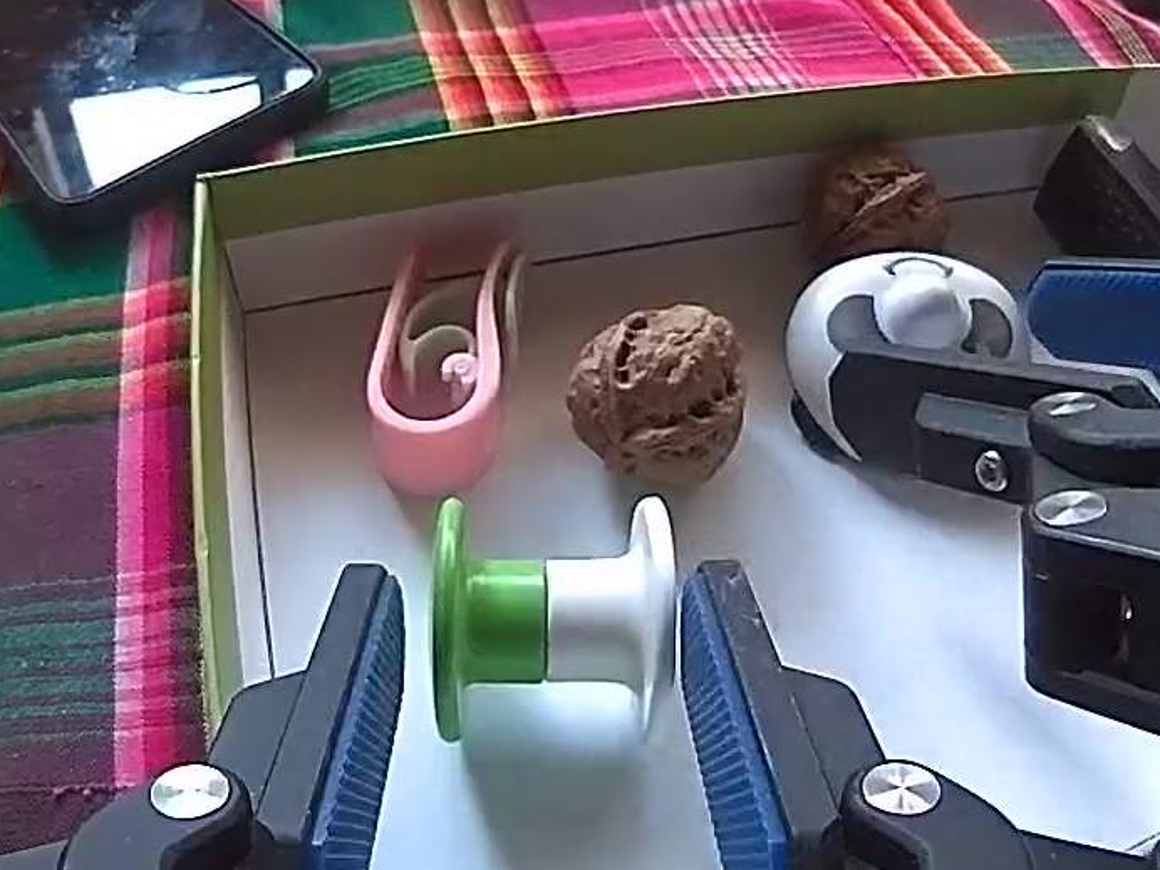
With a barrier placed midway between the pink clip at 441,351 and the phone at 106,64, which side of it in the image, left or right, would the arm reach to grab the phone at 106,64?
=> Left.
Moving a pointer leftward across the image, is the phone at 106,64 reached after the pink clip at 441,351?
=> Yes.
